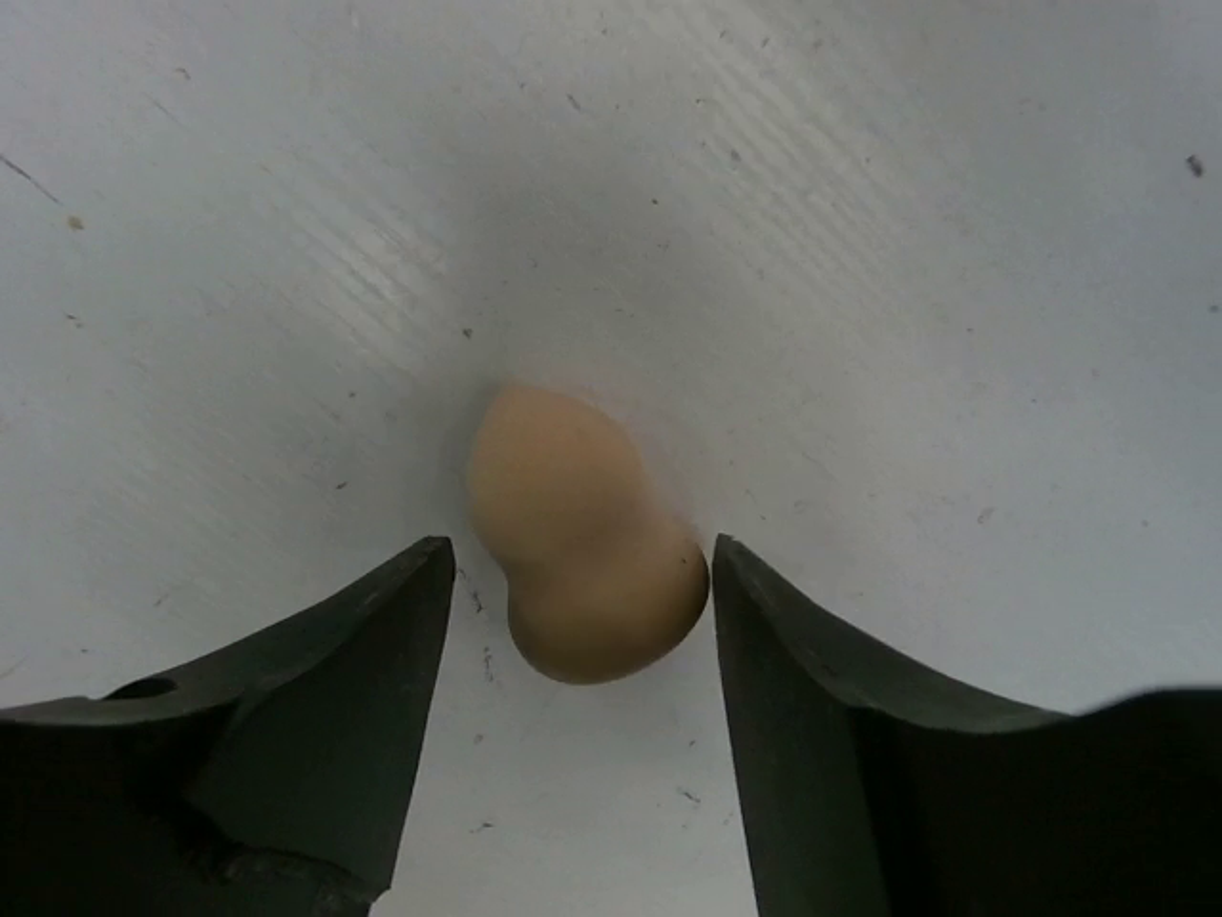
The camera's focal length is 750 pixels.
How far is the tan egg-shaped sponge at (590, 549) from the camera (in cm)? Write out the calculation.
Real size ≈ 5.4 cm
Opposite edges: (534, 388), (634, 671)
Apparent size = sqrt((634 - 534)^2 + (671 - 388)^2) = 300 px
Depth = focal length * real size / apparent size = 750 * 5.4 / 300 = 13.5 cm
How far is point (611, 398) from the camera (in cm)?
14.9
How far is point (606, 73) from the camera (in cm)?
12.4
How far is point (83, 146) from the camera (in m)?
0.13
